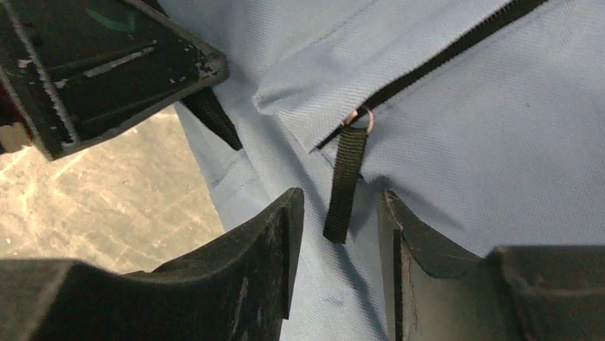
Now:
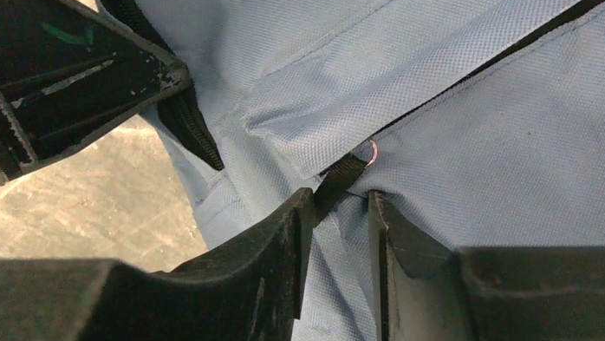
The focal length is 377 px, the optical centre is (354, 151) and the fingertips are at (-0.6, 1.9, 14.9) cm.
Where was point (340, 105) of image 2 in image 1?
[341, 77]
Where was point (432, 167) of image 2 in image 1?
[431, 140]
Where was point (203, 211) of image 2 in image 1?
[220, 191]
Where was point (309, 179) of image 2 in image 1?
[311, 151]
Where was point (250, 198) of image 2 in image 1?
[266, 176]
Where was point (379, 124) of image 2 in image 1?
[372, 89]
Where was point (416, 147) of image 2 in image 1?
[414, 120]
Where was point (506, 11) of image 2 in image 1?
out of view
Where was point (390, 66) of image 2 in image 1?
[390, 42]
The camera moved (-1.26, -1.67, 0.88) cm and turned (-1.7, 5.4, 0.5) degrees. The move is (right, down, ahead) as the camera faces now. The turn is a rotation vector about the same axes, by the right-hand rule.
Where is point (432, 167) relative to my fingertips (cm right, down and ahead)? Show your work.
In image 1: (431, 140)
Lens distortion: small
Corrected for the turn = (431, 140) rotated by (1.7, -5.4, -0.5) degrees = (395, 129)
Parallax in y = 129 - 167 = -38 px
Pixels from centre = 129 - 151 = -22 px
Depth = (focal length * move down - pixels from centre * move ahead) / parallax = (377 * (-1.67) - (-22) * 0.88) / (-38) = (-629.59 - (-19.36)) / (-38) = -610.23 / (-38) = 16.1 cm
Right of the camera = (x - centre x) * depth / focal length = (432 - 354) * 16.1 / 377 = 3.3 cm
Down from the camera = (y - centre y) * depth / focal length = (167 - 151) * 16.1 / 377 = 0.7 cm
From the fingertips = (right, down, depth) - fingertips = (3.3, 0.7, 16.1) - (-0.6, 1.9, 14.9) = (3.9, -1.2, 1.2) cm
Between the fingers? no
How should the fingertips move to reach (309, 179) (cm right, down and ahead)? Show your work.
In image 1: (311, 151)
Lens distortion: small
Corrected for the turn = (311, 151) rotated by (1.7, -5.4, -0.5) degrees = (274, 140)
Parallax in y = 140 - 179 = -39 px
Pixels from centre = 140 - 151 = -11 px
Depth = (focal length * move down - pixels from centre * move ahead) / parallax = (377 * (-1.67) - (-11) * 0.88) / (-39) = (-629.59 - (-9.68)) / (-39) = -619.91 / (-39) = 15.9 cm
Right of the camera = (x - centre x) * depth / focal length = (309 - 354) * 15.9 / 377 = -1.9 cm
Down from the camera = (y - centre y) * depth / focal length = (179 - 151) * 15.9 / 377 = 1.2 cm
From the fingertips = (right, down, depth) - fingertips = (-1.9, 1.2, 15.9) - (-0.6, 1.9, 14.9) = (-1.3, -0.7, 1.0) cm
Between the fingers? maybe
